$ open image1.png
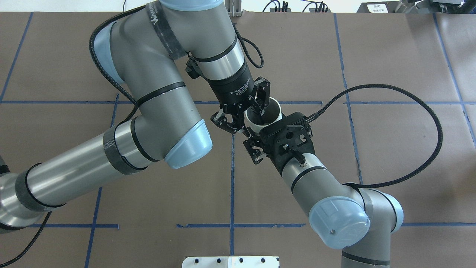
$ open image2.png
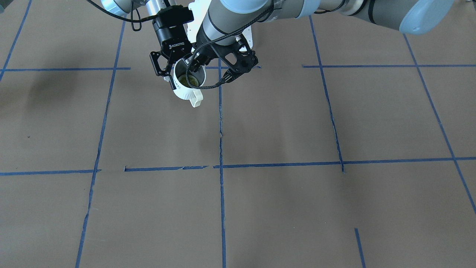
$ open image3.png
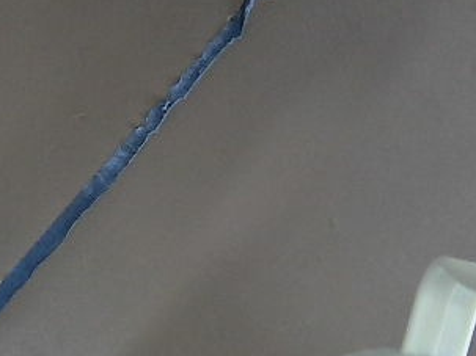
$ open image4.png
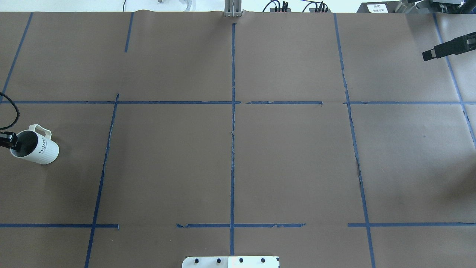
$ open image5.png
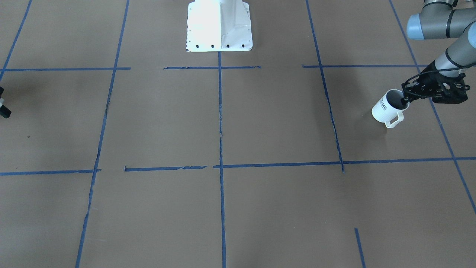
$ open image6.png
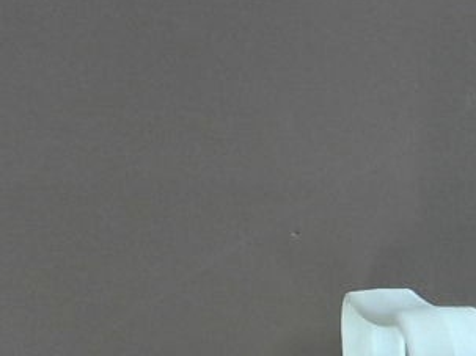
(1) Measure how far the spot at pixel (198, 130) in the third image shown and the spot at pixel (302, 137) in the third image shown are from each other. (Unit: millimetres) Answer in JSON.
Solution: {"answer_mm": 52}
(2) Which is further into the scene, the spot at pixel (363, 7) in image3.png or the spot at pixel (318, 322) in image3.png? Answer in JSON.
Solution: {"answer": "spot at pixel (318, 322) in image3.png"}
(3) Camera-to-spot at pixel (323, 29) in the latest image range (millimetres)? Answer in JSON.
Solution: {"answer_mm": 233}
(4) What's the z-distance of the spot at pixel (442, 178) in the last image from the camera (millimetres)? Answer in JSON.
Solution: {"answer_mm": 232}
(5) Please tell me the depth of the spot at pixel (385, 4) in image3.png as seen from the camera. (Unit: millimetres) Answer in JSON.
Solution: {"answer_mm": 351}
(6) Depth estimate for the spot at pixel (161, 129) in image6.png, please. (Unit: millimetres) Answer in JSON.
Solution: {"answer_mm": 228}
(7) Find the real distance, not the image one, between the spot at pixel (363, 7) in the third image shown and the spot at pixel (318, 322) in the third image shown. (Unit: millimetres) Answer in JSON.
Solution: {"answer_mm": 170}
